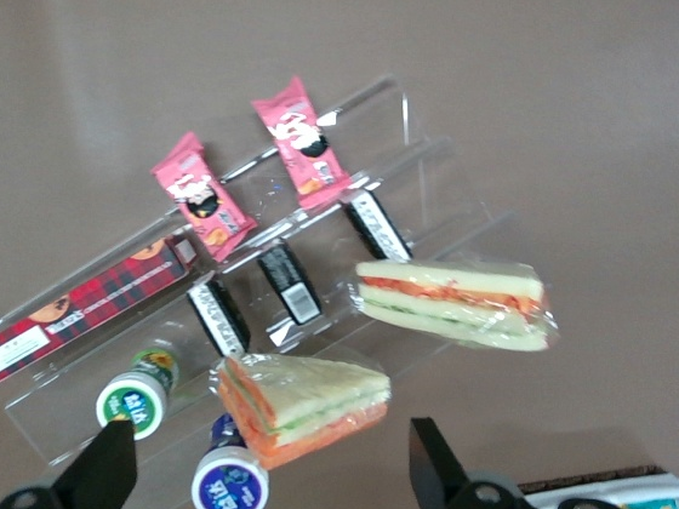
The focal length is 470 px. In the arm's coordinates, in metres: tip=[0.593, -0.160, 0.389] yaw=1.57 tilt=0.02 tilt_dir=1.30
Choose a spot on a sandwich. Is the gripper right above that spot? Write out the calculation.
Sandwich: at (454, 302)
Where the gripper would land: (290, 285)
Gap right in the image: about 0.120 m
Gap up in the image: about -0.003 m
Image right, in the arm's axes = (cos(yaw), sin(yaw)) = (cos(1.57), sin(1.57)) = (0.001, 1.000)
Image up, in the arm's axes = (-sin(yaw), cos(yaw)) = (-1.000, 0.001)
Move = gap right * image right + gap up * image up = 0.120 * (0.001, 1.000) + (-0.003) * (-1.000, 0.001) = (0.003, 0.120) m
Target = tip + move = (0.593, -0.160) + (0.003, 0.120) = (0.596, -0.040) m
Distance to move = sqrt(0.003^2 + 0.120^2) = 0.120 m
Lined up (within 0.02 m)? 0.120 >= 0.02, so no
